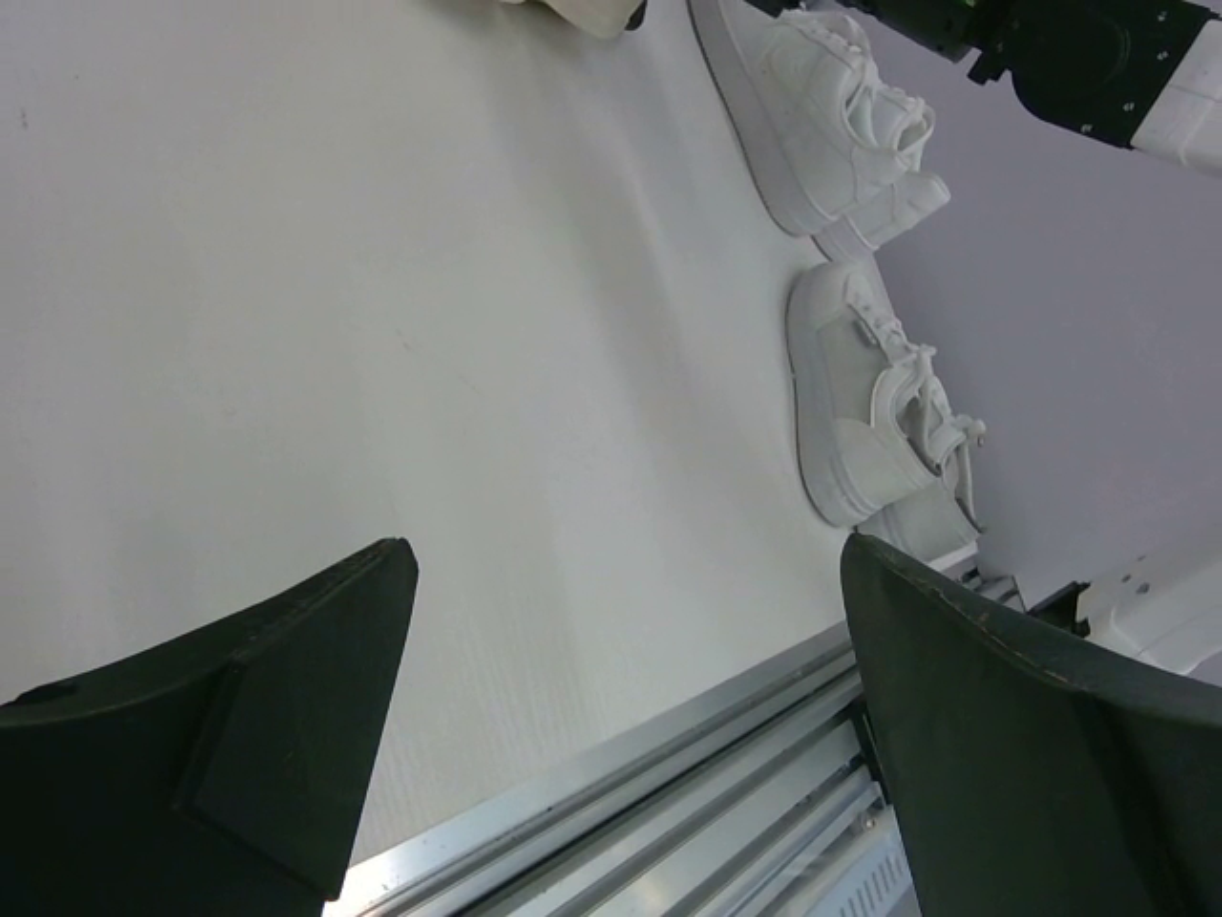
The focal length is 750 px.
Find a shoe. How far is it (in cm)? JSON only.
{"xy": [829, 134], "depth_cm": 60.9}
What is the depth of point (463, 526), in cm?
32.8
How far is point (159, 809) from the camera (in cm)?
7.0
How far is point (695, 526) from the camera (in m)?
0.445
